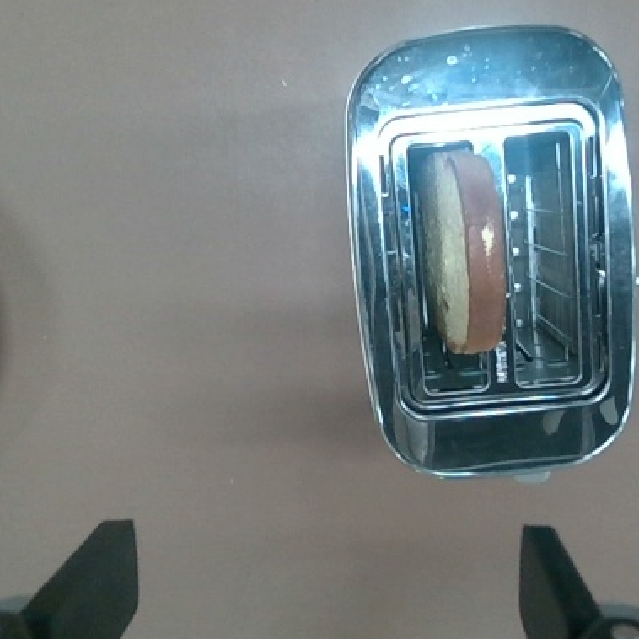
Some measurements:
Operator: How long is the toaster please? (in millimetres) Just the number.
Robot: 248
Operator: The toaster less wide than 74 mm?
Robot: no
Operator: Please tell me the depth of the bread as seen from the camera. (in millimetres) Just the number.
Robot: 309
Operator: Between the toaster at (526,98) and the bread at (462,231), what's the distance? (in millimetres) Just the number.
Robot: 90
